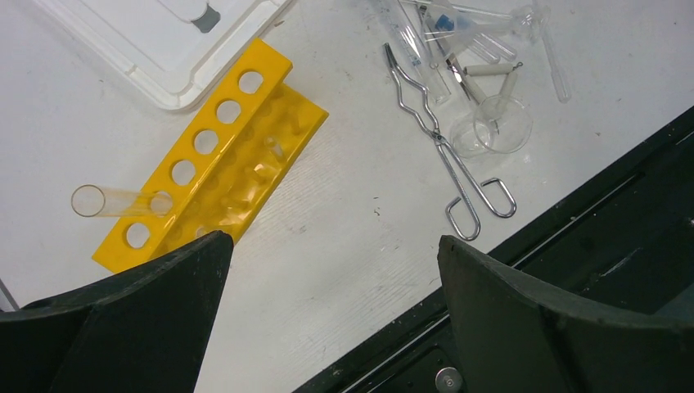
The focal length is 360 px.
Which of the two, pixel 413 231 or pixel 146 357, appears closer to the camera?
pixel 146 357

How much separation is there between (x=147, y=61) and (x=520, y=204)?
0.44m

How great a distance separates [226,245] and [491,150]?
34.4 cm

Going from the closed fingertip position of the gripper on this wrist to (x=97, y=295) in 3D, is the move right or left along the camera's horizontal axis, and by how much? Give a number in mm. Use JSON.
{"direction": "left", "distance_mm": 51}

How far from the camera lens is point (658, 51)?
1.390ft

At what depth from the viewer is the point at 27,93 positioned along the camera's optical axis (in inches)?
14.72

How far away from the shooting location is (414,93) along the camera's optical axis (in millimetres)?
401

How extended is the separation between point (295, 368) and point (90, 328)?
0.35 metres

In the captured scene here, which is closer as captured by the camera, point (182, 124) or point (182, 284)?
point (182, 284)

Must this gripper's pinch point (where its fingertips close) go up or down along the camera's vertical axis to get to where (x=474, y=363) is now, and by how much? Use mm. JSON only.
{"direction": "down", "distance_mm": 33}

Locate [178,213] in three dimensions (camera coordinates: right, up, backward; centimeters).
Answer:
(-13.7, -1.0, -29.1)

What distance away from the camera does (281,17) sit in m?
0.40

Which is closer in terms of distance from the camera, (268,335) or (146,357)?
(146,357)

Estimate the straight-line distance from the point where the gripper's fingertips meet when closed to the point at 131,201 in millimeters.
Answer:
157

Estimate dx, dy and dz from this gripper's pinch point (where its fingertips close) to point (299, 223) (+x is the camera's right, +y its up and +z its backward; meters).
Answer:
(-0.045, -0.007, -0.237)

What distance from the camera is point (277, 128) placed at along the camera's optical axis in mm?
376

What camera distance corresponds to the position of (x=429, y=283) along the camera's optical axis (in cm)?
39.2

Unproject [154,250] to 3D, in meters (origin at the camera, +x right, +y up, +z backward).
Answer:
(-0.156, -0.040, -0.288)

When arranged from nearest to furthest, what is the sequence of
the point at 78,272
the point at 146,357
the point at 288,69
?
the point at 146,357 → the point at 288,69 → the point at 78,272

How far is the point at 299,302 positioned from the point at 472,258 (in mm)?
300

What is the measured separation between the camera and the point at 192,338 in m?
0.11

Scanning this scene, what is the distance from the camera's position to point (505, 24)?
1.352 feet

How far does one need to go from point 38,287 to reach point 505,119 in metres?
0.54

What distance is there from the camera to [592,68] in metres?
0.42

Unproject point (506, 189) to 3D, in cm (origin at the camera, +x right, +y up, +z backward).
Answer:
(18.5, 1.3, -40.3)

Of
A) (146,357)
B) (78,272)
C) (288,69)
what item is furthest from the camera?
(78,272)

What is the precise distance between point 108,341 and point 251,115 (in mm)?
248
